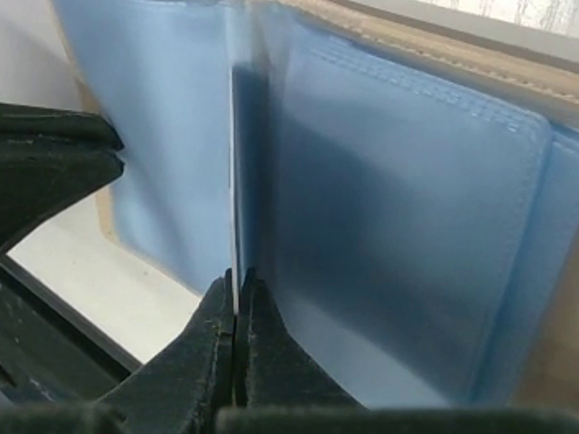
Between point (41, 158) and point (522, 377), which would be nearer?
point (522, 377)

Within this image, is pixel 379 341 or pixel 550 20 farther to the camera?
pixel 379 341

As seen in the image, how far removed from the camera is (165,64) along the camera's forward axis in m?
0.154

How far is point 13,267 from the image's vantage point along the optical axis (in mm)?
316

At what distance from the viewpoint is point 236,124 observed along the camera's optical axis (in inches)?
5.75

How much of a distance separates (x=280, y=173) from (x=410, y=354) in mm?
51

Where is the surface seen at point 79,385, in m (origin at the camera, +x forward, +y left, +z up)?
(0.326, 0.107, -0.086)

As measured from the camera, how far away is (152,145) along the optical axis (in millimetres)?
172

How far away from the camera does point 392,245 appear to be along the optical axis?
0.449 ft

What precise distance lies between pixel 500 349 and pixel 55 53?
153mm

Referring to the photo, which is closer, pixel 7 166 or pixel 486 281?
pixel 486 281

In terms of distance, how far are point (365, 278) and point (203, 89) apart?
0.191 ft

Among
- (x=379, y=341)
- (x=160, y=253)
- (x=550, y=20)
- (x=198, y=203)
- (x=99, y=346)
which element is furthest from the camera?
(x=99, y=346)

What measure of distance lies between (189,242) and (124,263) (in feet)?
0.183

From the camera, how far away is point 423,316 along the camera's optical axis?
139 millimetres

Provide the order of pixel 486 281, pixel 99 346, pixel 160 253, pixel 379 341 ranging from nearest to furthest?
pixel 486 281
pixel 379 341
pixel 160 253
pixel 99 346

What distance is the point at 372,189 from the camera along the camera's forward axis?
0.437 feet

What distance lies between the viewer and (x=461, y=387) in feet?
0.461

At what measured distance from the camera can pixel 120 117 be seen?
0.572 feet

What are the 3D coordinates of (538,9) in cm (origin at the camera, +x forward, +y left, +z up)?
(10.1, -3.9, 3.3)

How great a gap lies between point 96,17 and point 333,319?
0.096 m

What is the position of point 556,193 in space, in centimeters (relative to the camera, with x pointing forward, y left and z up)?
(10.7, -4.4, 0.4)
